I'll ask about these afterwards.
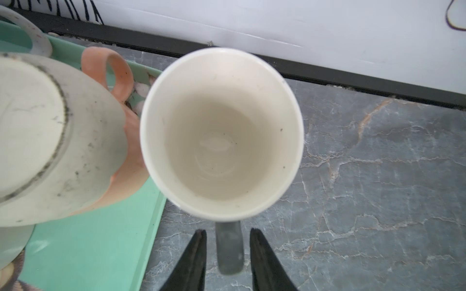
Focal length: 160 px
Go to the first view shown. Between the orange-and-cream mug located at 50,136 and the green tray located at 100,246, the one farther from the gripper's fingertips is the green tray.
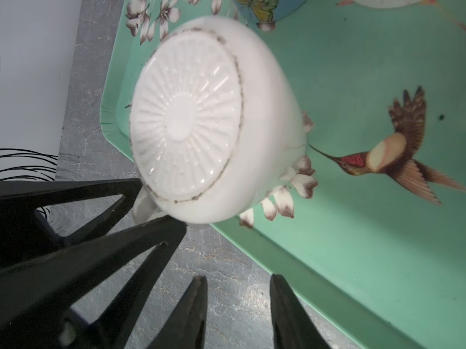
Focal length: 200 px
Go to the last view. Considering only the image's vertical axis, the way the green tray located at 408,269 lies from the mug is down.
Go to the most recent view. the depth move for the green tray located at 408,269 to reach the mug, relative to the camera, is closer
